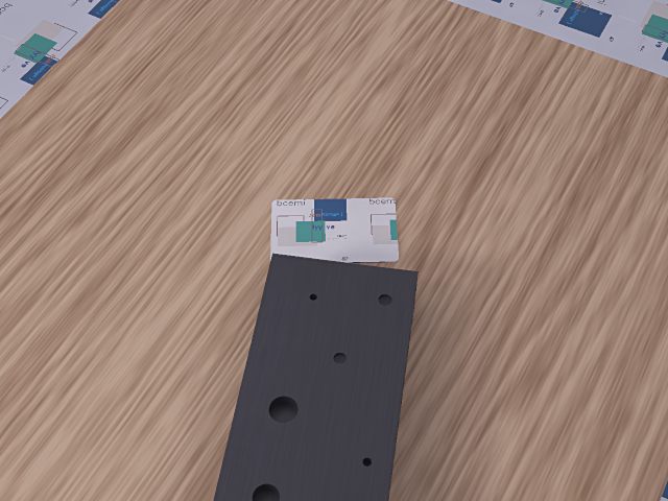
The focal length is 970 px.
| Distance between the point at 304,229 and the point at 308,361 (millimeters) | 127 |
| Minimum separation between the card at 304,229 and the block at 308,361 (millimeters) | 15 |
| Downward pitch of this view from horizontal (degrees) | 55 |
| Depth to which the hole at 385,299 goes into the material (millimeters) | 3 |
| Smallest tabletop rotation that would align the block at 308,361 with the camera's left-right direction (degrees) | 81 |
